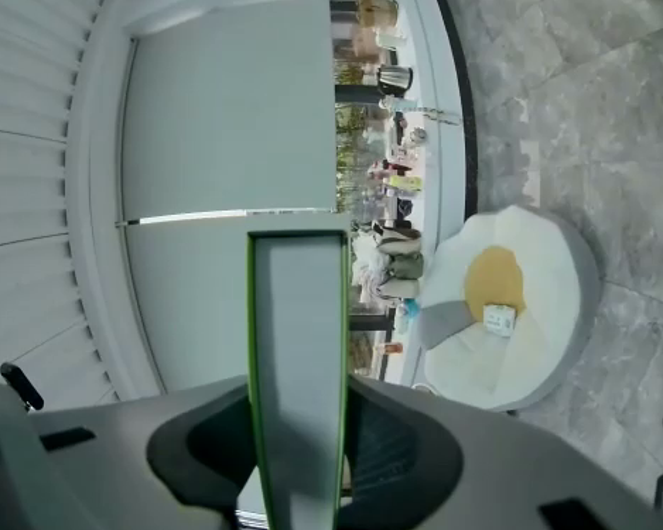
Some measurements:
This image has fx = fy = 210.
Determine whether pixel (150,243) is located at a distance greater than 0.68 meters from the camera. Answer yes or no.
Yes.

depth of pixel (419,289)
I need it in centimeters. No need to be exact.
126 centimeters.

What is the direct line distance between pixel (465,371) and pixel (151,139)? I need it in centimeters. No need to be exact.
240 centimeters.

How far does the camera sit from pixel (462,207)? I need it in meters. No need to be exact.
1.20 meters.

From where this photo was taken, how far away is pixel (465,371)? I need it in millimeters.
787 millimeters.

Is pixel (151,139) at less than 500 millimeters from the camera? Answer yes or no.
No.

